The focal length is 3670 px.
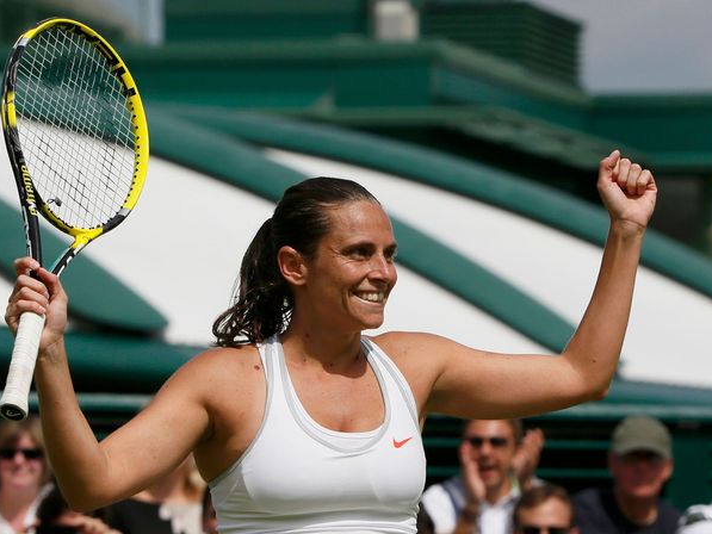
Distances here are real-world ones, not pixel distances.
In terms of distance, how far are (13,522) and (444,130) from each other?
46.9 m

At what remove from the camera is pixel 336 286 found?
782 cm

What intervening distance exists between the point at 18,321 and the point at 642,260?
2884cm

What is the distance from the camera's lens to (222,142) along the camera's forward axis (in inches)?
1326

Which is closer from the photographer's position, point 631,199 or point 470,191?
point 631,199

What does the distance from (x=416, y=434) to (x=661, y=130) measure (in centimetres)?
6192

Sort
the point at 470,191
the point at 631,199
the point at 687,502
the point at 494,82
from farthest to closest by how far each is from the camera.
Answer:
the point at 494,82
the point at 470,191
the point at 687,502
the point at 631,199

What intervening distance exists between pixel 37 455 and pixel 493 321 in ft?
44.0

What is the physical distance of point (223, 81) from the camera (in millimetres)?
62682

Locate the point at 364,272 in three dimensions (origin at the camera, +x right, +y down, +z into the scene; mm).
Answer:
(18, 11, 7785)

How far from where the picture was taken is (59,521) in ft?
46.9

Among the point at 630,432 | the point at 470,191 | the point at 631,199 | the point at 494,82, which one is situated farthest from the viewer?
the point at 494,82

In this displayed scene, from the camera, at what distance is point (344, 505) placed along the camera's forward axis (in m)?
7.60

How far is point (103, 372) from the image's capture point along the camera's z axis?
2318cm

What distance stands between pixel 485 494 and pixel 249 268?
25.9 feet

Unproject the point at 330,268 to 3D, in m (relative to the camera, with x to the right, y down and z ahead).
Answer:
(-0.05, 0.00, 7.83)

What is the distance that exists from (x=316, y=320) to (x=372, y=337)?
23.5 inches

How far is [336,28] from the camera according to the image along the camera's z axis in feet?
259

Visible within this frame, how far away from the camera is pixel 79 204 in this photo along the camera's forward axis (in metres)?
8.92

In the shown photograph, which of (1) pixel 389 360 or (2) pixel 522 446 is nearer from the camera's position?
(1) pixel 389 360

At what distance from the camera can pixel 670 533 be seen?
15456 mm

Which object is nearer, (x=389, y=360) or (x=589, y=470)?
(x=389, y=360)

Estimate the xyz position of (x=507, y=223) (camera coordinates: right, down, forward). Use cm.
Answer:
(150, -43, 3644)
